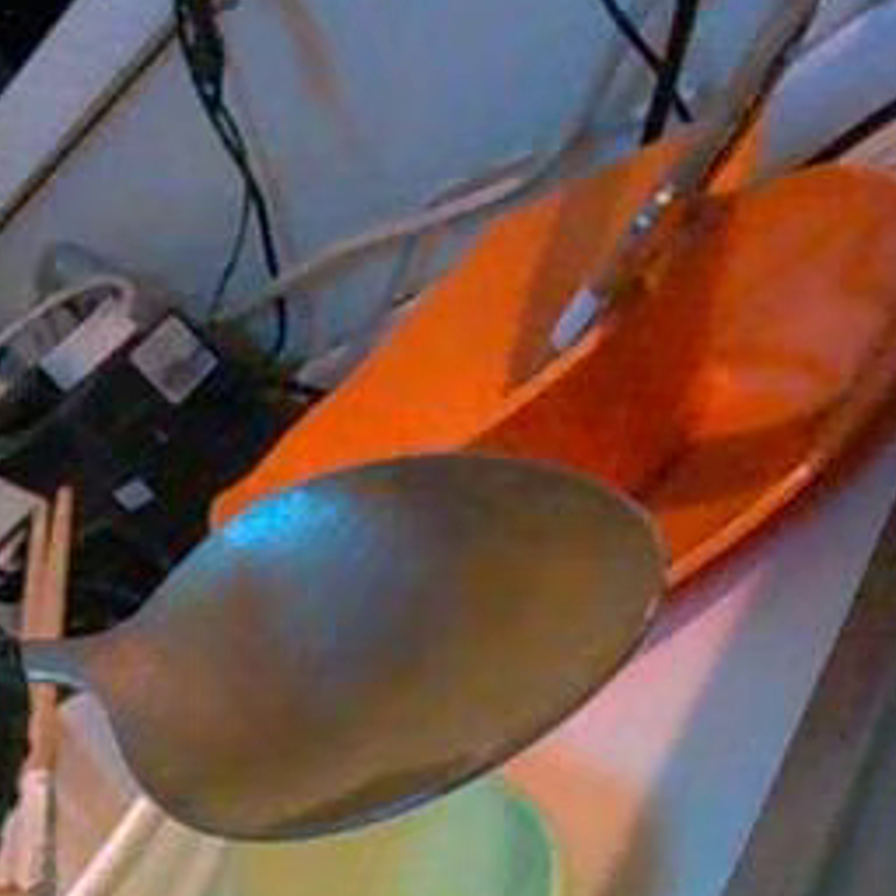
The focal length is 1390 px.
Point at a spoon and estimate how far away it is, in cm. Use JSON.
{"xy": [386, 624], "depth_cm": 15.2}
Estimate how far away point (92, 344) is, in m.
0.679
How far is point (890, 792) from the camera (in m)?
0.217
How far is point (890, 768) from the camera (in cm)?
22.2
